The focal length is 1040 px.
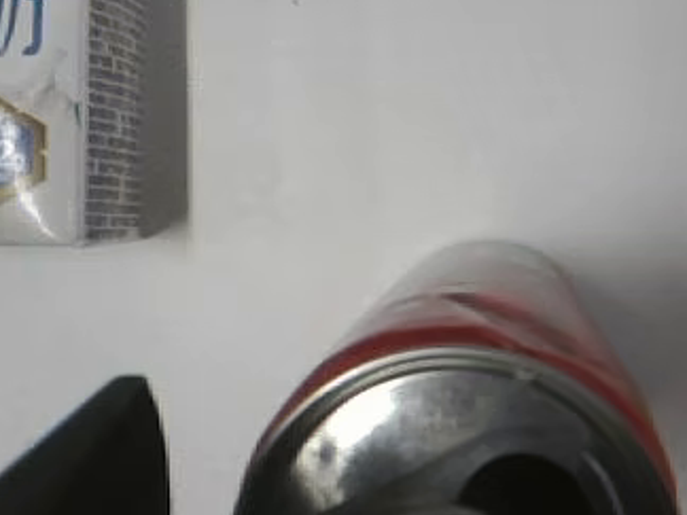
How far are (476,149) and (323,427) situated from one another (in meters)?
0.146

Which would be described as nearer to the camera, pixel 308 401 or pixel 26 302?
pixel 308 401

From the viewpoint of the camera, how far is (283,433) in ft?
0.423

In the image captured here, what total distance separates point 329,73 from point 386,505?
6.31 inches

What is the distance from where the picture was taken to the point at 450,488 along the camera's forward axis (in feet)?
0.405

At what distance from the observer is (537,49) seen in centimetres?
25.6

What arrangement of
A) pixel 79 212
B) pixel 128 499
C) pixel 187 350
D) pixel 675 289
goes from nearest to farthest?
pixel 128 499 < pixel 79 212 < pixel 675 289 < pixel 187 350

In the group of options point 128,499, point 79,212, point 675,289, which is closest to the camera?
point 128,499

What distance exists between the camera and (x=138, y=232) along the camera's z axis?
0.270 m

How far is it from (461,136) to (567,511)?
15.1 cm

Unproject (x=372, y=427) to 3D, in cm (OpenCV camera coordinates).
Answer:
(0.3, 2.0, 12.6)

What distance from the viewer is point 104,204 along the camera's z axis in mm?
244

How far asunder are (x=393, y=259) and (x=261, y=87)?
0.181ft

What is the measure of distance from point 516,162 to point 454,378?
14.4 centimetres

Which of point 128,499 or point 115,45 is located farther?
point 115,45

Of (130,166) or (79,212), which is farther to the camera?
(130,166)

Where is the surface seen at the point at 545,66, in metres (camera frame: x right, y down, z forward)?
(0.051, -0.048, 0.256)

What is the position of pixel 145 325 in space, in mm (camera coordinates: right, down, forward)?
(-51, 18, 277)

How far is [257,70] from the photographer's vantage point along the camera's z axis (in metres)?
0.268

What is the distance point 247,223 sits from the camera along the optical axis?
27.1 cm

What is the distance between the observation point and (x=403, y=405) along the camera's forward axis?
125 millimetres

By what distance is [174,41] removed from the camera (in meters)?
0.270
